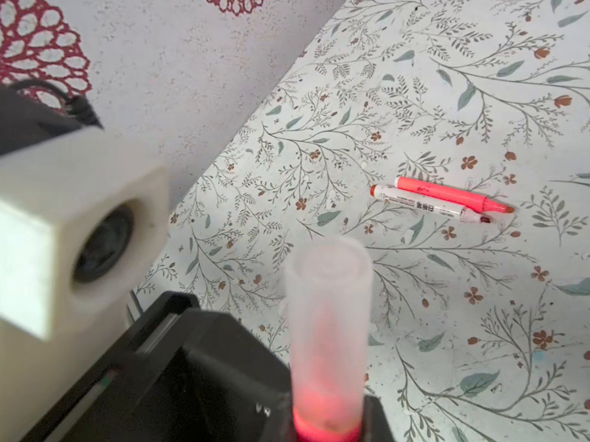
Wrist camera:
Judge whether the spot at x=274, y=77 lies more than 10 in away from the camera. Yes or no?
Yes
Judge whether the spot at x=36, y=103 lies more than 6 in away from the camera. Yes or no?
No
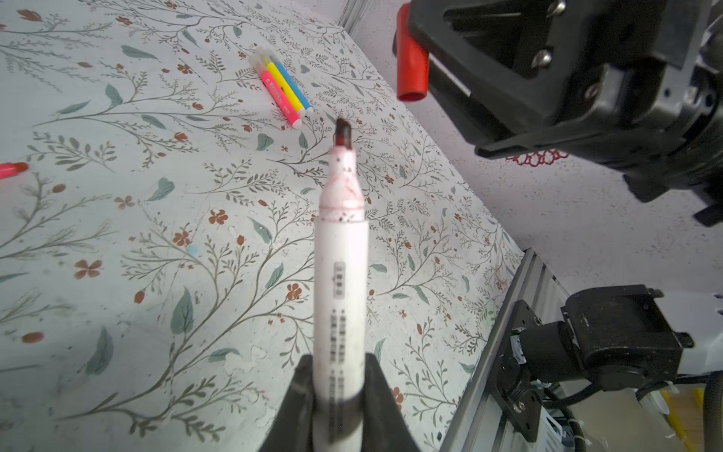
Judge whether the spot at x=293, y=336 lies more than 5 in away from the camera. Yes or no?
Yes
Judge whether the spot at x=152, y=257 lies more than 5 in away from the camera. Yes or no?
Yes
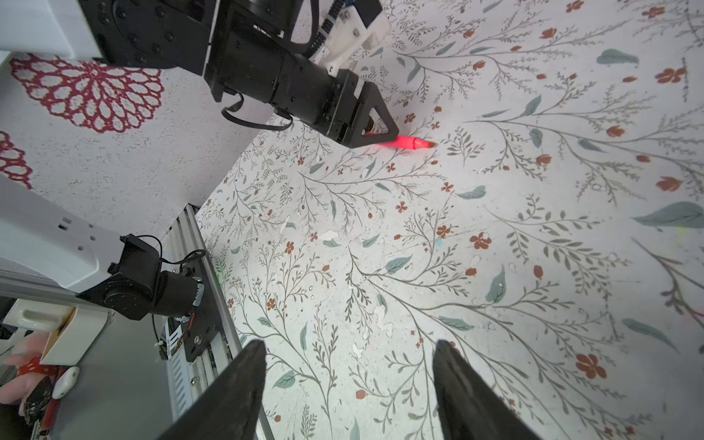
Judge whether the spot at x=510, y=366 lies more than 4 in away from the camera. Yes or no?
Yes
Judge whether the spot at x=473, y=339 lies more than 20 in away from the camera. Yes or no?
No
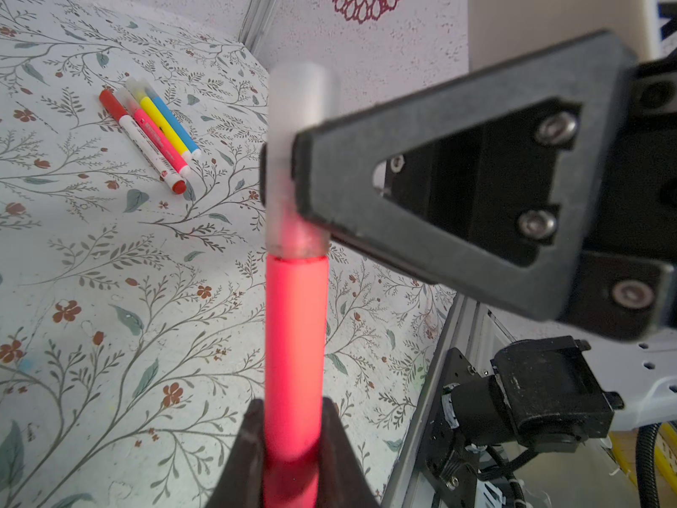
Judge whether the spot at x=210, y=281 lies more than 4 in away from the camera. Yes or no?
Yes
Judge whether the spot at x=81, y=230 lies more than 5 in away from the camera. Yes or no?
Yes
